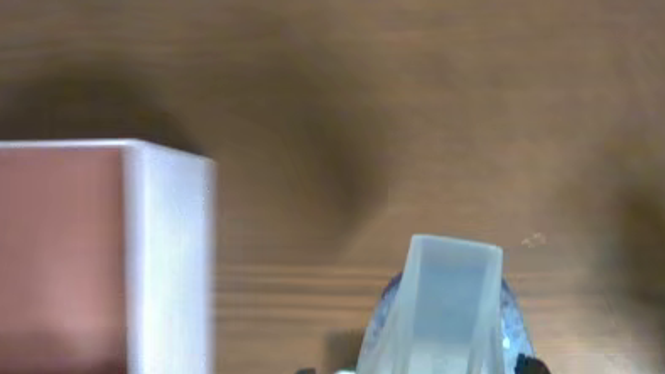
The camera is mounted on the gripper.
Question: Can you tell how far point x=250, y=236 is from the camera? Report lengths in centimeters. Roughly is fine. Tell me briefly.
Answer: Point x=250, y=236 is at a depth of 36cm.

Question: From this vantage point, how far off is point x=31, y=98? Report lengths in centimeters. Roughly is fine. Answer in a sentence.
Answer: As far as I can tell, point x=31, y=98 is 40cm from the camera.

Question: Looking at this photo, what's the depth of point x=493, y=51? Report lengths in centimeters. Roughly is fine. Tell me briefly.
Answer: The distance from the camera to point x=493, y=51 is 34cm.

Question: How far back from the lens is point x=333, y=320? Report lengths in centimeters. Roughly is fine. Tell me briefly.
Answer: The distance from the camera to point x=333, y=320 is 35cm.

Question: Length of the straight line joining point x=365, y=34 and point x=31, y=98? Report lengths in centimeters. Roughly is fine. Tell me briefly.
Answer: From point x=365, y=34 to point x=31, y=98 it is 24cm.

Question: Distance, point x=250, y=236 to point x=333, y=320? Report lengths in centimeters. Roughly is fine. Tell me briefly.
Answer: distance from point x=250, y=236 to point x=333, y=320 is roughly 8cm

